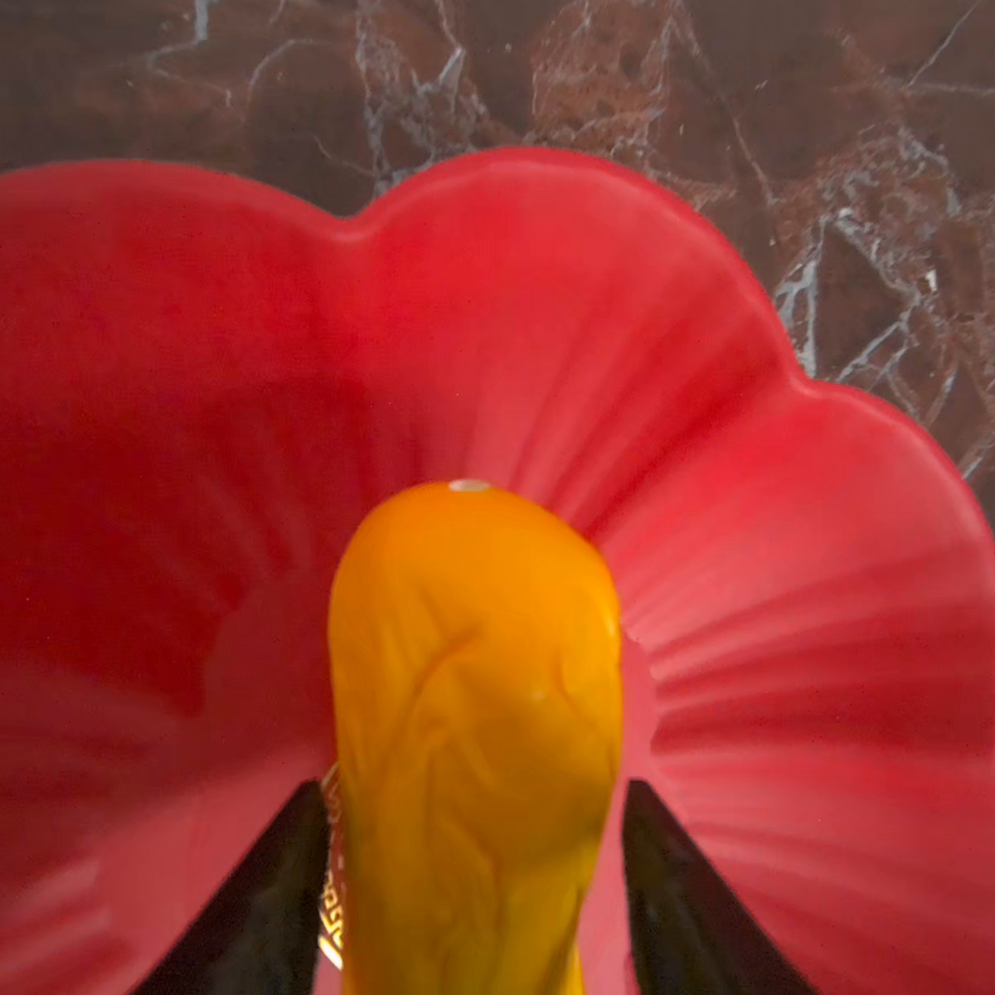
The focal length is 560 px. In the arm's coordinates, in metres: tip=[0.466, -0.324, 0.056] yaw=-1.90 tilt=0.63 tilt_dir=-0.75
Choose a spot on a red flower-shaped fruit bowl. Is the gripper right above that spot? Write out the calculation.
Red flower-shaped fruit bowl: at (48, 447)
Going straight down, the gripper lands at: (420, 744)
Offset right in the picture ≈ -0.065 m
Offset up in the picture ≈ 0.056 m
Picture right, in the arm's axes = (cos(yaw), sin(yaw)) = (cos(-1.90), sin(-1.90)) = (-0.323, -0.946)
Picture up, in the arm's axes = (-sin(yaw), cos(yaw)) = (0.946, -0.323)
Move = offset right * picture right + offset up * picture up = -0.065 * (-0.323, -0.946) + 0.056 * (0.946, -0.323) = (0.074, 0.043) m
New position = tip + move = (0.466, -0.324) + (0.074, 0.043) = (0.540, -0.281) m
Length of the move = sqrt(0.074^2 + 0.043^2) = 0.086 m
Lined up (within 0.02 m)? 0.086 >= 0.02, so no
